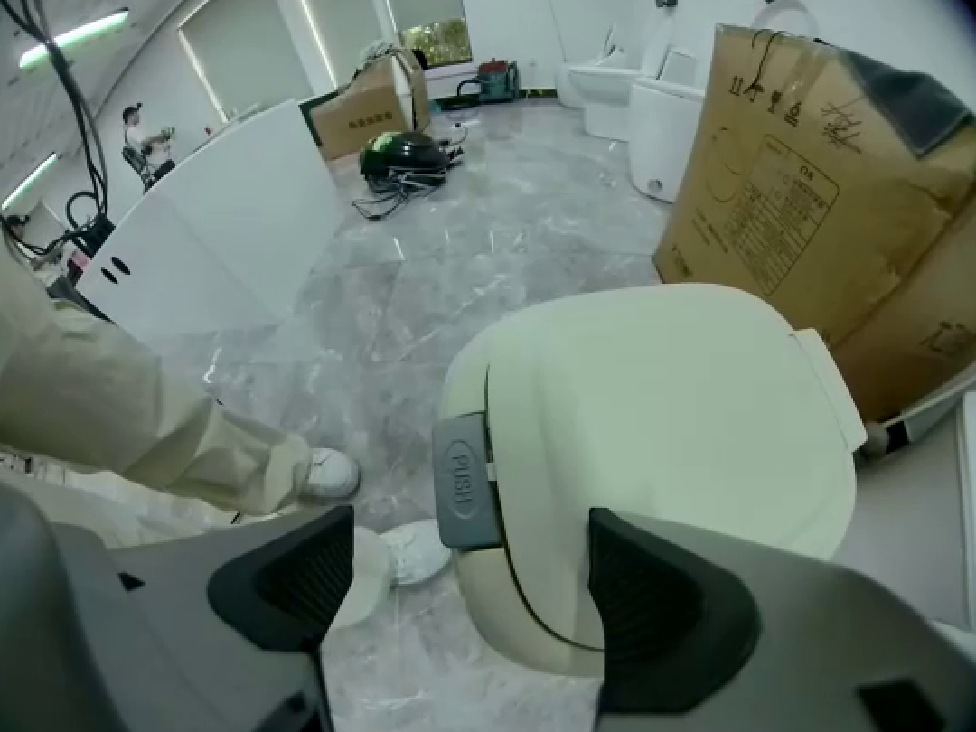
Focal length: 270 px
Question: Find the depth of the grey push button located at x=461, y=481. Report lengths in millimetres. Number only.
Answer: 121

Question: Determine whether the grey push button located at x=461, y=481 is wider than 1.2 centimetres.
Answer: Yes

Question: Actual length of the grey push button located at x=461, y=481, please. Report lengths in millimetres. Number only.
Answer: 63

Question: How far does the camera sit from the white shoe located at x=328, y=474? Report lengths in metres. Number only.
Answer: 0.486

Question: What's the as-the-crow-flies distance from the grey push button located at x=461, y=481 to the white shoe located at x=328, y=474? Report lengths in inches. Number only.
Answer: 18.6

